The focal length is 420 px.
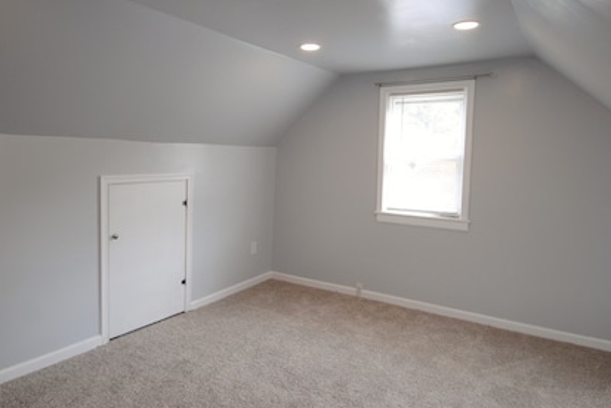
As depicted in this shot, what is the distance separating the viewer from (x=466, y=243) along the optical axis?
12.0ft

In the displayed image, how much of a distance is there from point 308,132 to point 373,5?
2.31 m

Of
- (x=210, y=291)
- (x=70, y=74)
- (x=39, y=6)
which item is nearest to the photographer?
(x=39, y=6)

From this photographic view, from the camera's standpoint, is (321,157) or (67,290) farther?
(321,157)

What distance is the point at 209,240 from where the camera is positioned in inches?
162

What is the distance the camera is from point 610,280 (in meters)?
3.08

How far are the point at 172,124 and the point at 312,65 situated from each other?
52.6 inches

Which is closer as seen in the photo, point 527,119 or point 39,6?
point 39,6

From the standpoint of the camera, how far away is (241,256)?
4511mm

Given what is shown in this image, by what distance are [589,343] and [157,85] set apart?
12.4 feet

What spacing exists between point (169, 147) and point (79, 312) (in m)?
1.43

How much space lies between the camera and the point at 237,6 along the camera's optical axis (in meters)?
2.28

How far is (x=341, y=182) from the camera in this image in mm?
4290

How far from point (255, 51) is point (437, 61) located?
5.02ft

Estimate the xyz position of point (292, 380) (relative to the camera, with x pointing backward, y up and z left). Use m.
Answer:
(-2.72, -1.12, 0.08)

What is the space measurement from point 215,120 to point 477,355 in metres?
2.82

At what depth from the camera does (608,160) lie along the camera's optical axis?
118 inches

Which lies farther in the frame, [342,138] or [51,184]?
[342,138]

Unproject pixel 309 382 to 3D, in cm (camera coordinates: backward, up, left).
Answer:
(-271, -112, -3)

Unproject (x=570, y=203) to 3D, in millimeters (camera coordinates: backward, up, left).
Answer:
(-3172, 10, -2063)

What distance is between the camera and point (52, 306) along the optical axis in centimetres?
292

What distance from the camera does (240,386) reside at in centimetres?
265

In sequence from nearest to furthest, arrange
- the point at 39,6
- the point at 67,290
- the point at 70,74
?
the point at 39,6 → the point at 70,74 → the point at 67,290
